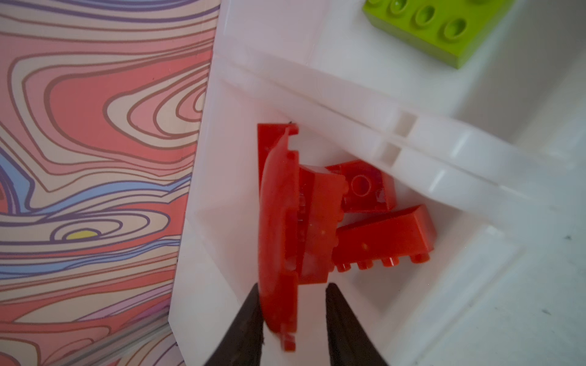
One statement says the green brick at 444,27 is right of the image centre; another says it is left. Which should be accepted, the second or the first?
the first
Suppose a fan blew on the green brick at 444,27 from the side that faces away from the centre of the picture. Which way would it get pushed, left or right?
left
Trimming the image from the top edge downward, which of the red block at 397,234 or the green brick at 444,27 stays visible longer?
the red block
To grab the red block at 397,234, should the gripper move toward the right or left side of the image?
right
